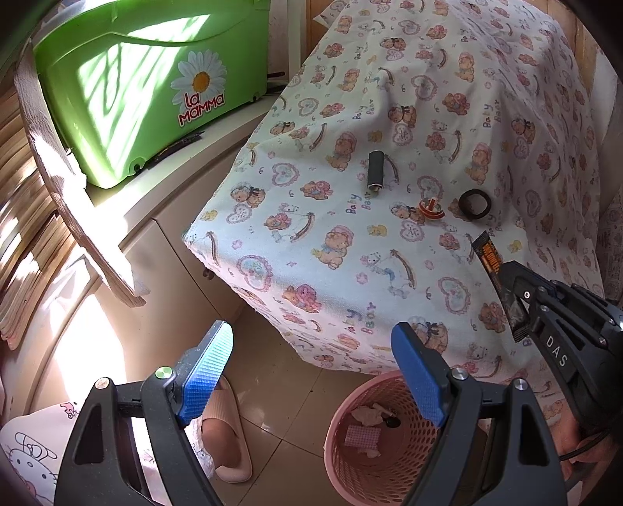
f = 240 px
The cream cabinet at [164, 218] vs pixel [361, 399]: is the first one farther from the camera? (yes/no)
No
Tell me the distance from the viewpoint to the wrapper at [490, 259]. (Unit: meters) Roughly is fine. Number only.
0.16
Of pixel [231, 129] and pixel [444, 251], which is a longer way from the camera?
pixel [231, 129]
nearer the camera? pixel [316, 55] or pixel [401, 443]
pixel [316, 55]
